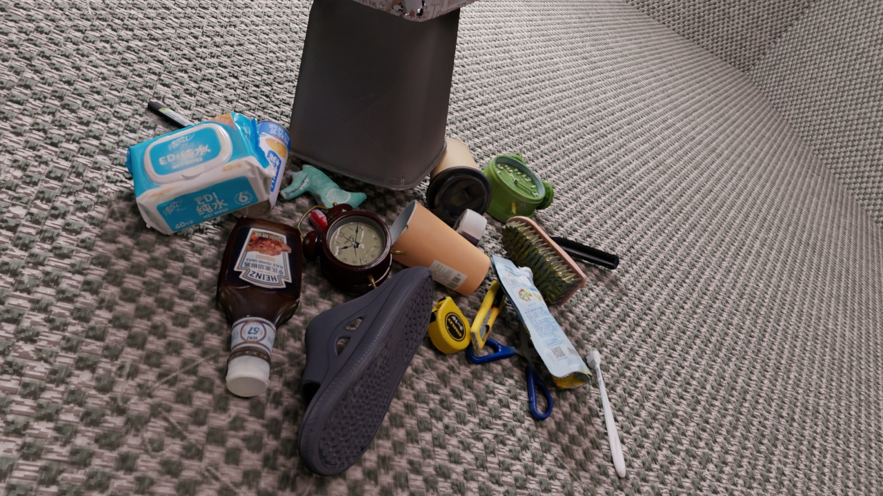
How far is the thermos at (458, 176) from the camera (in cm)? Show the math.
Edges: (453, 138), (453, 226)
Actual size parallel to the image plane ~ 12.8 cm
Apparent size = 226 - 138 = 88 px
Focal length ~ 630 px
Distance from the camera = focal length * actual size / apparent size = 630 * 12.8 / 88 = 91.6 cm
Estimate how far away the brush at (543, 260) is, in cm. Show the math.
Edges: (507, 220), (571, 296)
Actual size parallel to the image plane ~ 14.5 cm
Apparent size = sqrt((571 - 507)**2 + (296 - 220)**2) = 99 px
Distance from the camera = focal length * actual size / apparent size = 630 * 14.5 / 99 = 92.3 cm
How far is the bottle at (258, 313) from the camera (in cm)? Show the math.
Edges: (265, 219), (250, 397)
Actual size parallel to the image plane ~ 17.4 cm
Apparent size = sqrt((265 - 250)**2 + (397 - 219)**2) = 179 px
Distance from the camera = focal length * actual size / apparent size = 630 * 17.4 / 179 = 61.2 cm
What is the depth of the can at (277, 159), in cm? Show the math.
Edges: (277, 123), (252, 216)
Actual size parallel to the image plane ~ 11.3 cm
Apparent size = sqrt((277 - 252)**2 + (216 - 123)**2) = 96 px
Distance from the camera = focal length * actual size / apparent size = 630 * 11.3 / 96 = 74.2 cm
